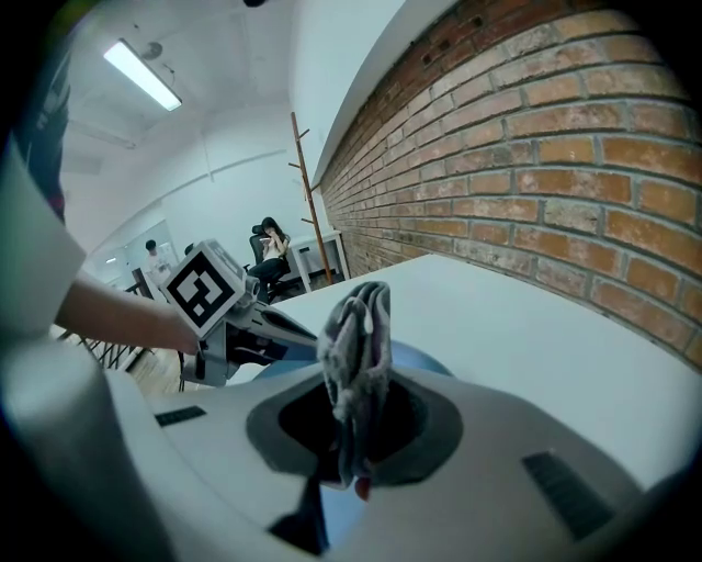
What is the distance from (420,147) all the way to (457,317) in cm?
54.0

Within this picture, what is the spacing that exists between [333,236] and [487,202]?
167.8cm

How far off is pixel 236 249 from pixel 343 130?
7.900 ft

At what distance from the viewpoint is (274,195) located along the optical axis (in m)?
2.252

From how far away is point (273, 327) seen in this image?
179mm

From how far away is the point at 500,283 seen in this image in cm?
30.7

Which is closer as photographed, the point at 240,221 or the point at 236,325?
the point at 236,325

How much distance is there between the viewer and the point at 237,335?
153 mm

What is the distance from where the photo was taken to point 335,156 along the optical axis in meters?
1.241

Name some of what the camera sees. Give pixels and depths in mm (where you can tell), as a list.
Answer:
- coat stand [307, 188]: 1003 mm
- wall [570, 143]
- grey cloth [358, 328]
- plate [422, 356]: 168 mm

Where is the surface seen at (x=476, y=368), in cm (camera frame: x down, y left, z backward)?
(11.5, -15.5, -16.9)

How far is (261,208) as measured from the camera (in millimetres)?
2246

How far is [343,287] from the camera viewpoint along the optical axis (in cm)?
46.3

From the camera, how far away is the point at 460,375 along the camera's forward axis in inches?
6.62

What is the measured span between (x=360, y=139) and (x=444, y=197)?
674 millimetres

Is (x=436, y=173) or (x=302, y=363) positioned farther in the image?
(x=436, y=173)

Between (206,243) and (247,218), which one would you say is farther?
(247,218)

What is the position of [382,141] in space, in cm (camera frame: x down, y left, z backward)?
(-61.6, -11.9, -60.9)
